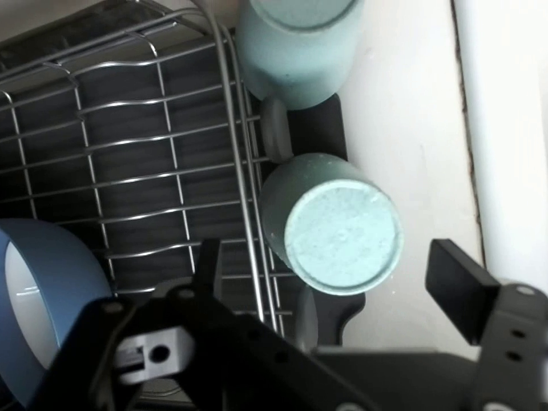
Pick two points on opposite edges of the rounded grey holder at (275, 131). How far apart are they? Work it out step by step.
Physical size ≈ 3.8 cm
Edge pixels: (270, 97), (280, 163)
Size in pixels = sqrt((280 - 270)^2 + (163 - 97)^2) = 67 px
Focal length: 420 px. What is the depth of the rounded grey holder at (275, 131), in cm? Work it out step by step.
Distance from the camera = focal length * physical size / size in pixels = 420 * 3.8 / 67 = 23.8 cm
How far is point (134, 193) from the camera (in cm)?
37.4
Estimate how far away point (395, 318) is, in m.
0.35
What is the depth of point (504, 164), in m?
0.29
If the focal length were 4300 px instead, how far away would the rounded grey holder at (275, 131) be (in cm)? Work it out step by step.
Distance from the camera = focal length * physical size / size in pixels = 4300 * 3.8 / 67 = 243.9 cm
